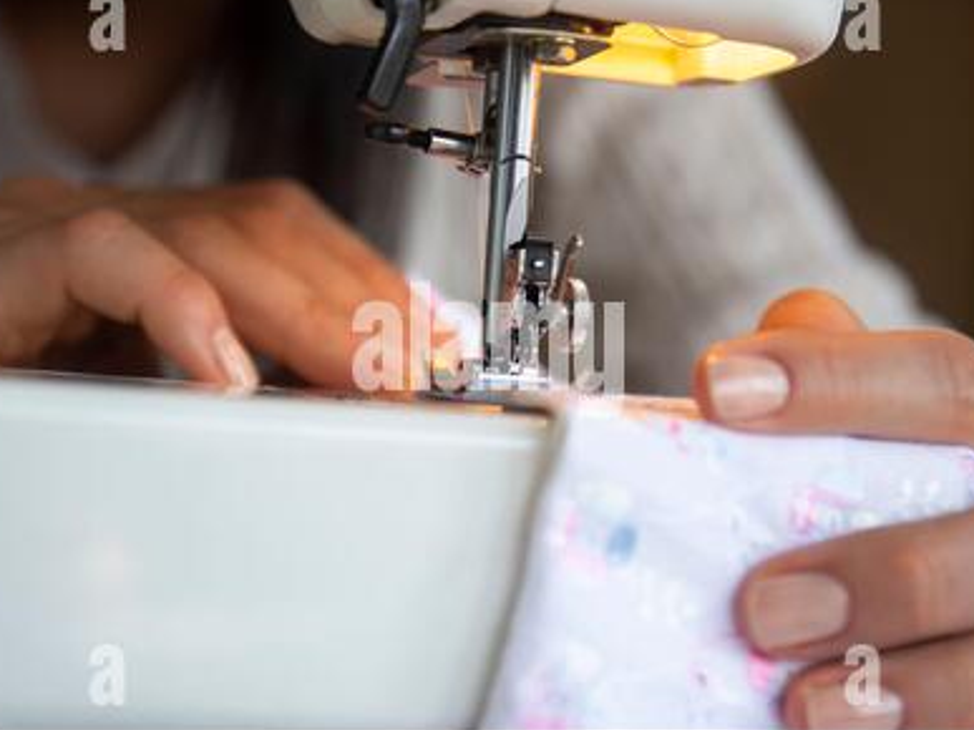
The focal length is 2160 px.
Checking: how far is the shiny metal shaft seen at 507,185 from my camera right now?
=> about 31.9 centimetres
How far away does the yellow sewing machine light seen at 678,59 sit from the point where this was shot?
=> about 34.9 centimetres
How far into the scene is pixel 117,416, counting from the camera?
=> about 25.6 centimetres
At what distance from the camera does pixel 940,527 appear?
=> about 26.8 centimetres
Estimate depth: pixel 741,363.
=> about 26.6 centimetres
Check whether the distance from the camera to pixel 167,547 is below 10 centimetres. True or false?
=> false
